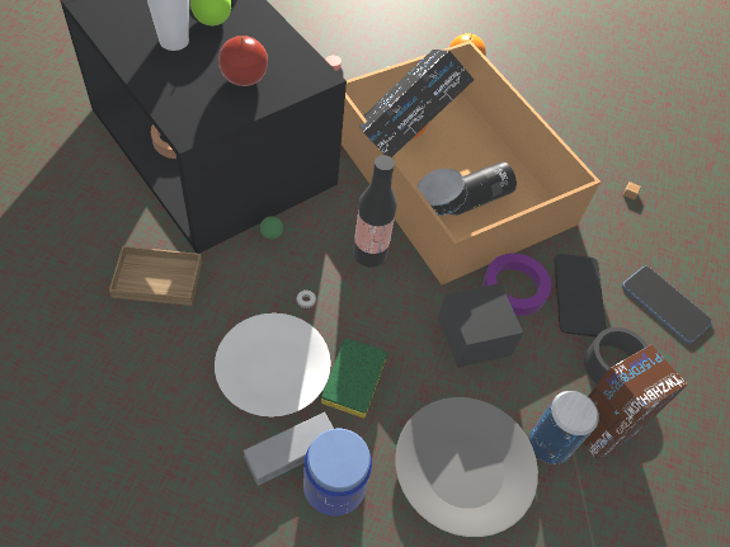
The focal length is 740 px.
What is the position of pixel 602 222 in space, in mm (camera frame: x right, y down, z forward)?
(439, -94, 1380)

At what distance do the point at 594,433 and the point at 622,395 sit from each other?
121 mm

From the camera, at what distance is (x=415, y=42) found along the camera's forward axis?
1.622 metres

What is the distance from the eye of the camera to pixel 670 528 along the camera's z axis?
3.510 feet

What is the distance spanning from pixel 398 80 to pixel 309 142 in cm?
29.3

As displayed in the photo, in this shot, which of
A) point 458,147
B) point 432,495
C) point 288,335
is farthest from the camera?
point 458,147

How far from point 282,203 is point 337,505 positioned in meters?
0.549

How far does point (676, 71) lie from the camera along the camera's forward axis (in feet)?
5.383

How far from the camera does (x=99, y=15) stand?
1208mm

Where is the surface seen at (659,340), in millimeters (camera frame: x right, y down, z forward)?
(491, 112, 1246)

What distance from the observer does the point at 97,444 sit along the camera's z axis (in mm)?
1063

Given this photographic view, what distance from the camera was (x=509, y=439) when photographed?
1.109 m

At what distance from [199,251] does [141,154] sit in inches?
9.54

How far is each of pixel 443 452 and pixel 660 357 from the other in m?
0.334

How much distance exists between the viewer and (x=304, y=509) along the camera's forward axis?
103.8 cm

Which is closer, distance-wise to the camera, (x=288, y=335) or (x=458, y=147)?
(x=288, y=335)

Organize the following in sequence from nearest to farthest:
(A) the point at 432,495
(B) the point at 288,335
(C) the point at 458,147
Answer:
(A) the point at 432,495 < (B) the point at 288,335 < (C) the point at 458,147

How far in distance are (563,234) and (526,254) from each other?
8.9 centimetres

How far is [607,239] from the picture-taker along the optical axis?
135.9 cm

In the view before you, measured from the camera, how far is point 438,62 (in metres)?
1.219

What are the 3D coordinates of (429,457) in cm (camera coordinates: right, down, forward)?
(9.5, 27.1, 109.3)
